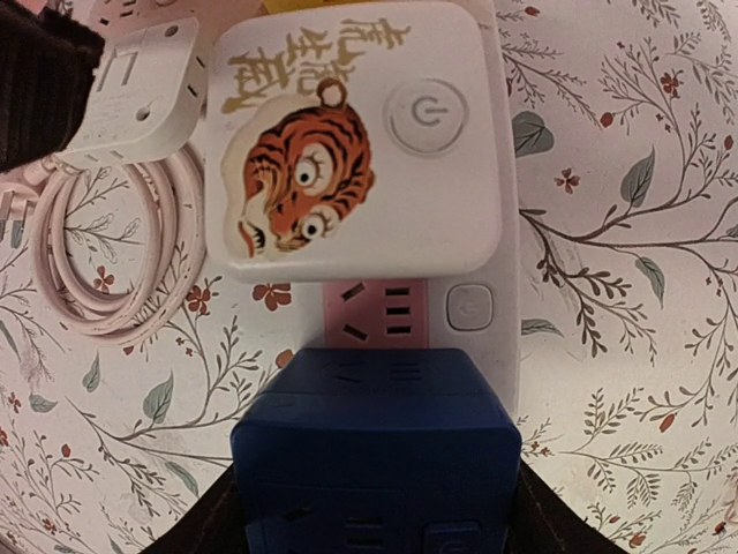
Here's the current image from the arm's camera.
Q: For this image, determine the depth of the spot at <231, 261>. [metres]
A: 0.069
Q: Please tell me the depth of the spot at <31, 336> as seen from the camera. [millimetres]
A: 172
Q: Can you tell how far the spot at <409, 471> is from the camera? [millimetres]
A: 69
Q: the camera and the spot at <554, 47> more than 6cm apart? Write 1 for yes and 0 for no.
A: 1
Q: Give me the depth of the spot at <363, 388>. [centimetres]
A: 9.0
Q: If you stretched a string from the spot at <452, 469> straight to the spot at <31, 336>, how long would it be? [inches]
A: 9.5
